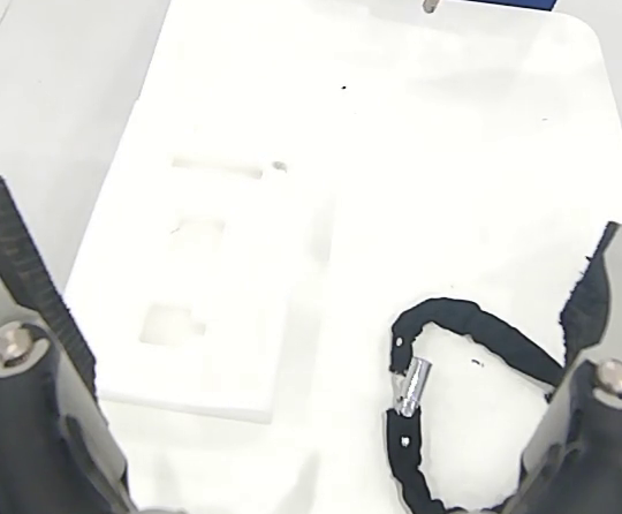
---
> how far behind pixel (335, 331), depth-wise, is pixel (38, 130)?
Behind pixel (335, 331), at a greater camera distance, sits pixel (38, 130), by 80.2 cm.
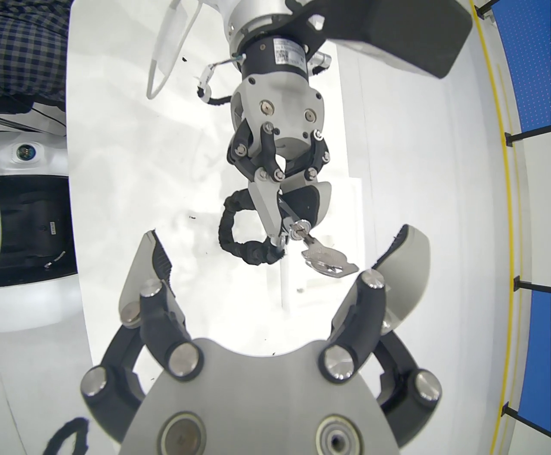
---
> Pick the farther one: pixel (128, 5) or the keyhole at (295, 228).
Seen from the camera, of pixel (128, 5) and the keyhole at (295, 228) the further one is pixel (128, 5).
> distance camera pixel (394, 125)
The camera depth at pixel (394, 125) is 142.2 cm.
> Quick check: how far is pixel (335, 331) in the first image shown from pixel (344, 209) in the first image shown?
Between pixel (335, 331) in the first image shown and pixel (344, 209) in the first image shown, the distance is 13.6 cm.
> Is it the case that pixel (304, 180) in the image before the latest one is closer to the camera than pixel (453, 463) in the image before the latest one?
No
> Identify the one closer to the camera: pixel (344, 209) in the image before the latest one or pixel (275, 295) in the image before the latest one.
Looking at pixel (344, 209) in the image before the latest one and pixel (275, 295) in the image before the latest one, the camera sits closer to pixel (275, 295) in the image before the latest one.
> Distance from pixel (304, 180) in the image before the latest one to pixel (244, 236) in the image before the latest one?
The actual distance between pixel (244, 236) in the image before the latest one and pixel (304, 180) in the image before the latest one is close to 9.0 cm.
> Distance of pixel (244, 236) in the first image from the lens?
Pixel (244, 236) in the first image has a depth from the camera of 54.1 cm.
